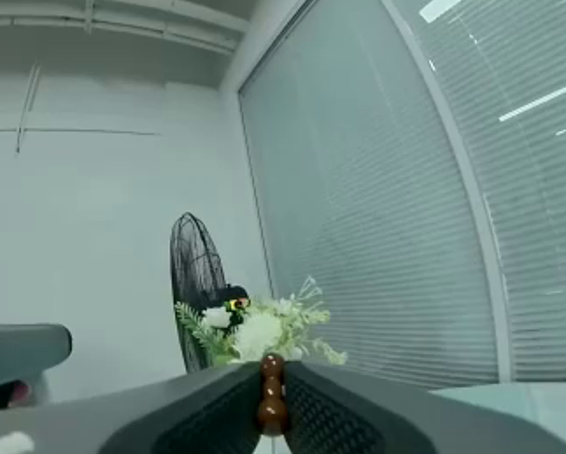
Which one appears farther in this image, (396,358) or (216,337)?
(396,358)

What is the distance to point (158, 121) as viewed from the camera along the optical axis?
161.6cm

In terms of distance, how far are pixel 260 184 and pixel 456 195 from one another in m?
1.069

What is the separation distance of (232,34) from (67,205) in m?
1.556

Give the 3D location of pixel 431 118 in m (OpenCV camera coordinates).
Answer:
(0.449, -0.328, 0.712)

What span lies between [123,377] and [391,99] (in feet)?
5.681

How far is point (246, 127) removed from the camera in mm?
1643

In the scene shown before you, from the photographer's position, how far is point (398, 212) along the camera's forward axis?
2.734ft

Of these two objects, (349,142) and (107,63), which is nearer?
(349,142)

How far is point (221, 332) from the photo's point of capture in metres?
0.354

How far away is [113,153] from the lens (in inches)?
55.52

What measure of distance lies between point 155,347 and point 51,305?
585 millimetres

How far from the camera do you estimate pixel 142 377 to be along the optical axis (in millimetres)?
1183

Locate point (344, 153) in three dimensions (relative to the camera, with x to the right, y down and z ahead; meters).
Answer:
(0.241, -0.288, 1.008)

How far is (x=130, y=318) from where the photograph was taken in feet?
4.061

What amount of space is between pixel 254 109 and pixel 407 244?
121.0cm

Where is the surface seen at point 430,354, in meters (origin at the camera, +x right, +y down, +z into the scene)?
(0.472, 0.406, 0.738)

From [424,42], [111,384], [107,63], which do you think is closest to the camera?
[424,42]

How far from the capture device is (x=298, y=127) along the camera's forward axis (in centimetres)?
122.1

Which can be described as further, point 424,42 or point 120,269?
point 120,269

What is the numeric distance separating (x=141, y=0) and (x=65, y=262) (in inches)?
59.78

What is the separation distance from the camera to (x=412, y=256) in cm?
79.7

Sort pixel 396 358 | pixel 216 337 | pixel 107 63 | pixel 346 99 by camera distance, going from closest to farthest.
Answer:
pixel 216 337 < pixel 396 358 < pixel 346 99 < pixel 107 63
